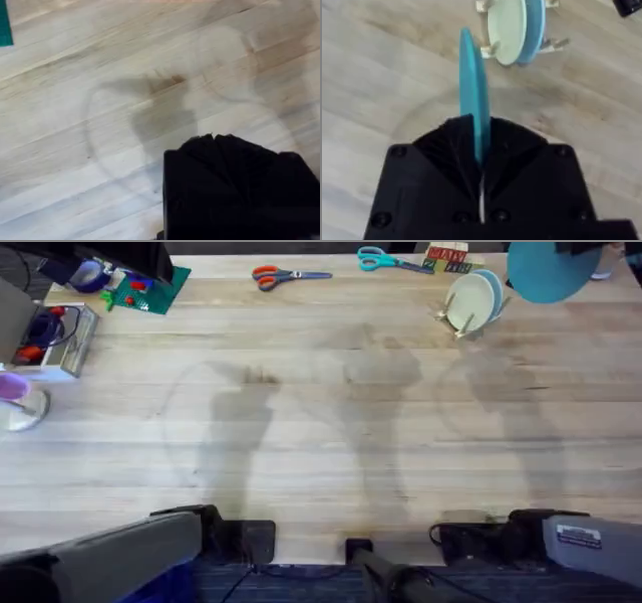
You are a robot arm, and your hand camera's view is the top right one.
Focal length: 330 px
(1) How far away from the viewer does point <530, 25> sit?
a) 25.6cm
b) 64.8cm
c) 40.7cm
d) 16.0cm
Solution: c
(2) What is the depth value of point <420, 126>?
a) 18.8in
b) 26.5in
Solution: a
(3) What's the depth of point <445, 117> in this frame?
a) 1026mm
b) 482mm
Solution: b
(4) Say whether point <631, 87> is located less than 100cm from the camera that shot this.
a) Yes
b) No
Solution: a
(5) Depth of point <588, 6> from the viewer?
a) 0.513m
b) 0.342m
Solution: a
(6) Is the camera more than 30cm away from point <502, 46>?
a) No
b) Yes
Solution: b
